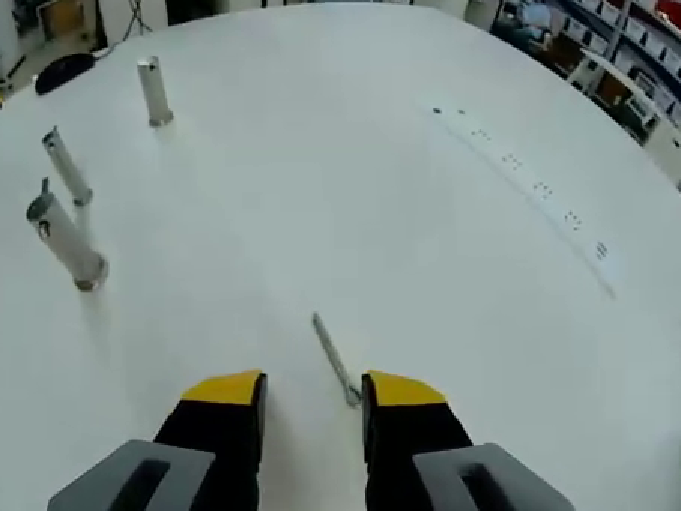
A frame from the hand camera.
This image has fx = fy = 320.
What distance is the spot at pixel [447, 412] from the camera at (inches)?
3.2 inches
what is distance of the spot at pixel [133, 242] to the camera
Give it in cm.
17.2 centimeters
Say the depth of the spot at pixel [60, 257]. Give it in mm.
120 millimeters
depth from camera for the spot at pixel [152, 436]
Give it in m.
0.116 meters
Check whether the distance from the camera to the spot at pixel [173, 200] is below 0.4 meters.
yes
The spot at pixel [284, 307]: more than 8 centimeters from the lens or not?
yes
